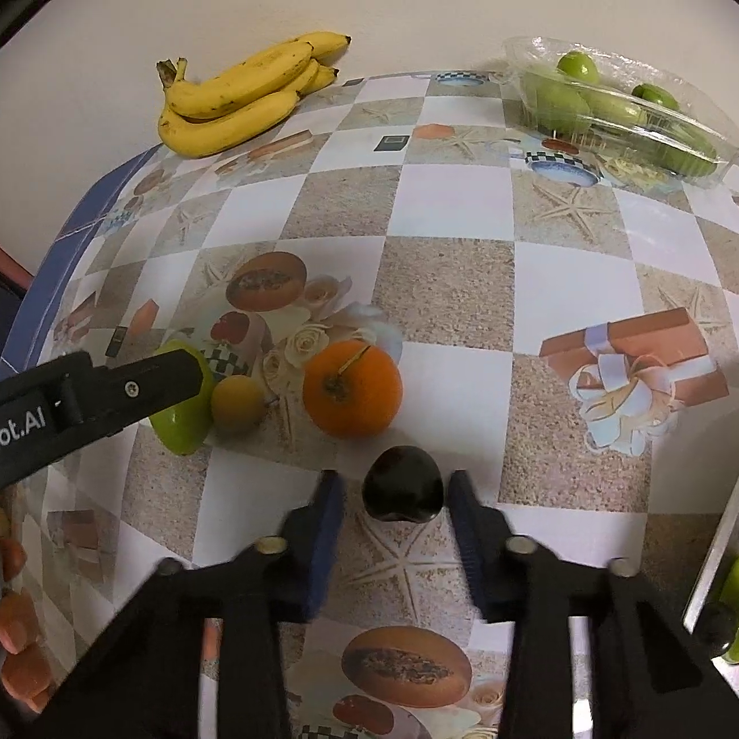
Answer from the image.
Pushing the mango in a straight line until it touches the dark plum: which way does the mango travel in the camera's view, left or right?
a: left b: right
b: right
After a pan to centre the mango that stops halfway, on which side of centre does the mango remain, left or right?
a: left b: right
a: left
